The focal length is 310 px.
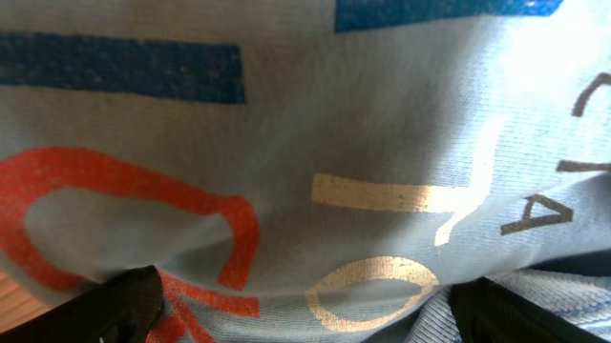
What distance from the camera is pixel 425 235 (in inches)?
3.06

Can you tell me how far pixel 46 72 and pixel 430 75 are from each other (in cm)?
7.9

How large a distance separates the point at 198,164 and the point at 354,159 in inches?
1.41

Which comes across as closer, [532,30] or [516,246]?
[532,30]

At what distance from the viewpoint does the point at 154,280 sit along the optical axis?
9.2cm

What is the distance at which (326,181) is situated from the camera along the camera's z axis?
0.240 ft

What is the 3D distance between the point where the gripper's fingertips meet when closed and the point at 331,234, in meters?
0.026

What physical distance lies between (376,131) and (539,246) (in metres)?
0.058

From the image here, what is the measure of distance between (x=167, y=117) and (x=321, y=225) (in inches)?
1.70

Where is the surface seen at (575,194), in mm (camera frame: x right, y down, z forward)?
(69, 6, 79)

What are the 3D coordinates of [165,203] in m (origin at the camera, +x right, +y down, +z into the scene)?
(-0.034, 0.008, 0.075)

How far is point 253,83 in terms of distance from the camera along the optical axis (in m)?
0.064

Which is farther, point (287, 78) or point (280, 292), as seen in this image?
point (280, 292)

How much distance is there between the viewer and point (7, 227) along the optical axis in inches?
3.11

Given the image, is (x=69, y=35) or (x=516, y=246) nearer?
(x=69, y=35)

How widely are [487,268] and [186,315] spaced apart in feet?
0.290

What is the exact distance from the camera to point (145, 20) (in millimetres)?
60

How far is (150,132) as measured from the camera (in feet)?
0.224

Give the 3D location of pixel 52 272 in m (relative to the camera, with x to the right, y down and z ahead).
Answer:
(-0.070, 0.027, 0.085)

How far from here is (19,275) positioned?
0.278 ft

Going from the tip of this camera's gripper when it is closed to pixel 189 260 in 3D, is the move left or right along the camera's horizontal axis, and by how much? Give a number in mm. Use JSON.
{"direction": "left", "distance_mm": 31}

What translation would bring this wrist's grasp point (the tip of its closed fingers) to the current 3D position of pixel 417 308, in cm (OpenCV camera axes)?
(3.6, 0.9, 0.1)

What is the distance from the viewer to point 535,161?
2.82 inches
